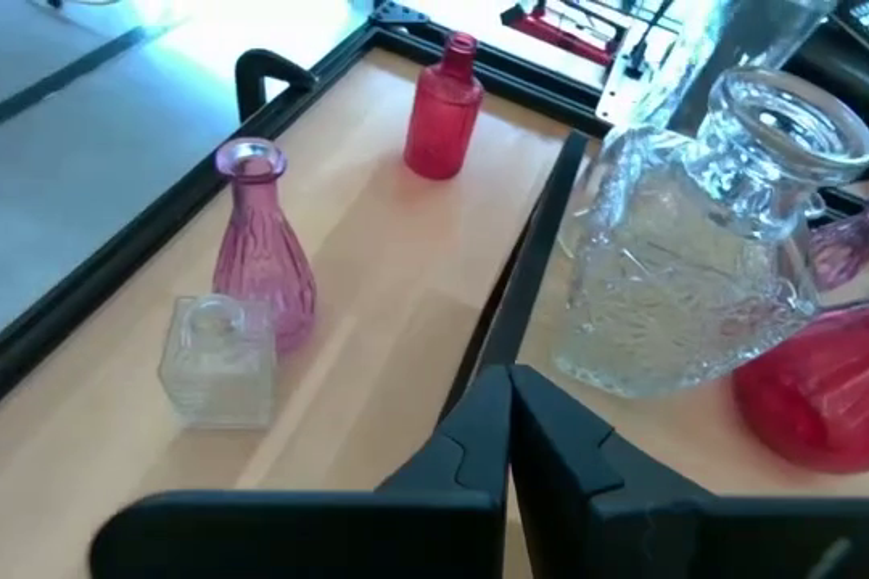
Input: How far must I push the gripper forward so the fingertips line up with the red vase @ (839, 393), in m? Return JSON.
Output: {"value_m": 0.079}
Input: What lateral correction lines the TCP up with the pink bottle vase @ (263, 271), in m? Return JSON. Positive means right.
Output: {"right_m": -0.126}
Input: Tell me the horizontal and vertical moves to align the end effector with the red vase @ (839, 393). [m] Return JSON. Count right and up as positive.
Output: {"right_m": 0.138, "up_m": -0.048}
